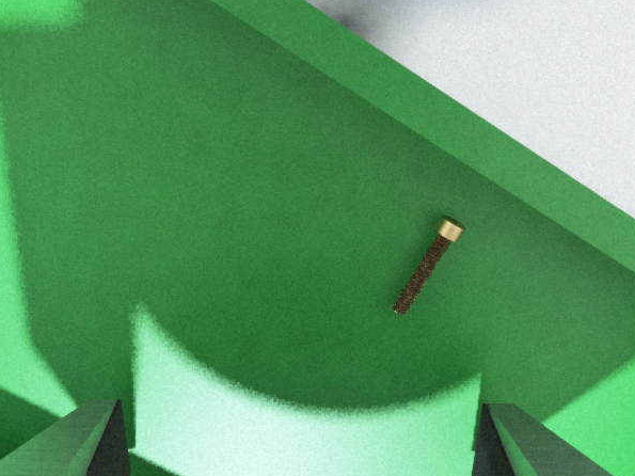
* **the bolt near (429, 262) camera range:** 10.9 cm
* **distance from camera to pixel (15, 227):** 11.0 cm
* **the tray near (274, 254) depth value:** 11.2 cm
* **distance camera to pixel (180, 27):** 10.0 cm
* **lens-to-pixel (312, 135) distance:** 10.6 cm
